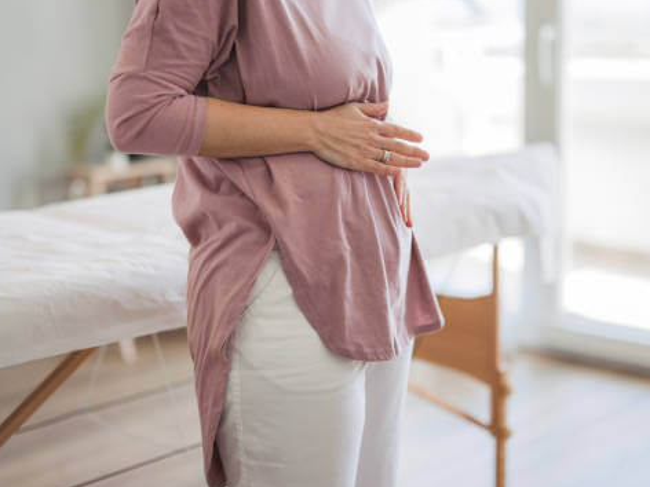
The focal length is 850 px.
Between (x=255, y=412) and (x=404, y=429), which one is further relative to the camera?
(x=404, y=429)

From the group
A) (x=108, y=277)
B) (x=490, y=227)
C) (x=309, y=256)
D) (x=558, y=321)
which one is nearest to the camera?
(x=309, y=256)

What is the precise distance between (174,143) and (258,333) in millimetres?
225

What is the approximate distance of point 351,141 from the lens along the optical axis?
0.95m

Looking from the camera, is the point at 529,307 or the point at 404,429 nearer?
the point at 404,429

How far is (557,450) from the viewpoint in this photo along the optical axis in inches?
81.9

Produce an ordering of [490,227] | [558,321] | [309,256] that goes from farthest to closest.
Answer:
1. [558,321]
2. [490,227]
3. [309,256]

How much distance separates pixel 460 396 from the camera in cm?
241

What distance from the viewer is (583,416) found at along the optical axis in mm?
2254

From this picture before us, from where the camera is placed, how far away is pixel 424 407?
233 centimetres

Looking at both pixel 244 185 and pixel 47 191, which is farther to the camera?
pixel 47 191

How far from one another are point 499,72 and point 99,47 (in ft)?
4.70

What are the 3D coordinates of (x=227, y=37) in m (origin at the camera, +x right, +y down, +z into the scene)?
(-0.10, -0.22, 0.89)

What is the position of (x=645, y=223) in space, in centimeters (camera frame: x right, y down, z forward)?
(97, -6, 260)

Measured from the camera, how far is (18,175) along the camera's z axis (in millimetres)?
2953

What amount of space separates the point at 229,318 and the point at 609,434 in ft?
5.00

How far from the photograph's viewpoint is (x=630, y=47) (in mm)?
2464

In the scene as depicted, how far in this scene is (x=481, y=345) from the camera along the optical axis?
6.00 ft

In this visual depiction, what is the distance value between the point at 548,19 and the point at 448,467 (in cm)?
128

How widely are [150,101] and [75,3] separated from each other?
2.37m

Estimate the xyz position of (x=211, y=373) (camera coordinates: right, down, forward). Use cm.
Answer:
(-13, 14, 95)

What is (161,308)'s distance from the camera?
1.31 m

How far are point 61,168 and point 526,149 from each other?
175 cm
